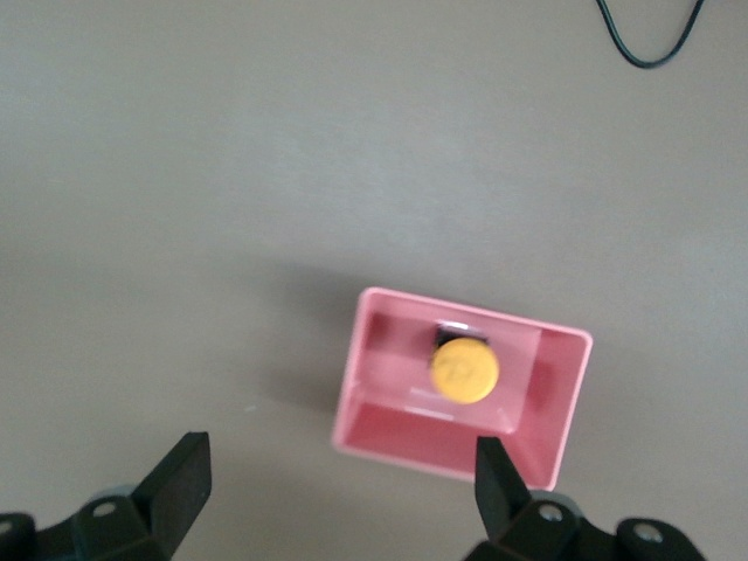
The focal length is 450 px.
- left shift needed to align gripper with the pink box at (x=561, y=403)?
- Nope
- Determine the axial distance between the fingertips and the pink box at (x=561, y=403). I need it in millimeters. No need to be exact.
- Approx. 131 mm
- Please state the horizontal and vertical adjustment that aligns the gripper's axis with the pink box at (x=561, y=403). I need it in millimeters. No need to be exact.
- Right 135 mm / down 36 mm
